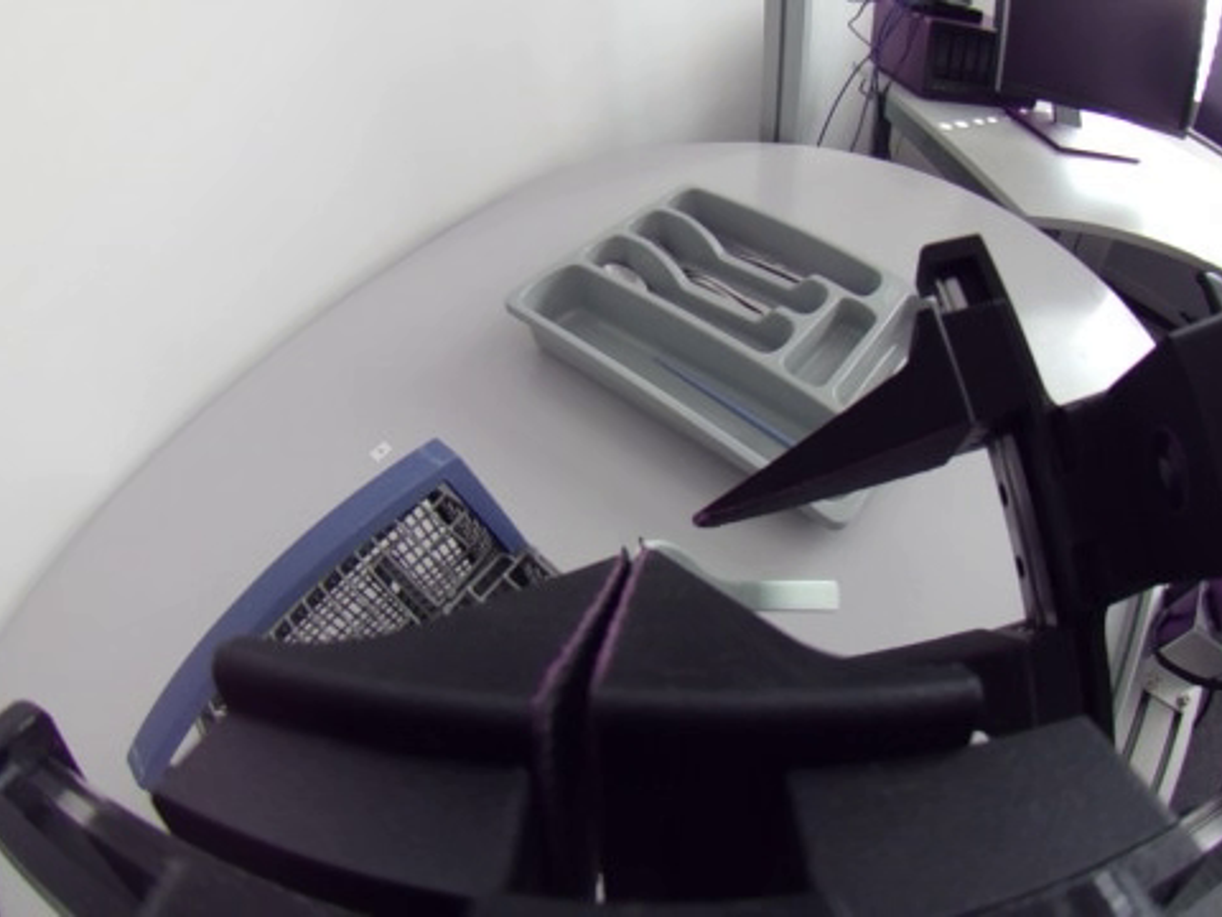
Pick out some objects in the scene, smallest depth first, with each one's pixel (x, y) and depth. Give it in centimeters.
- blue dish rack basket: [423, 541], 29.0 cm
- gray cutlery tray: [742, 329], 54.1 cm

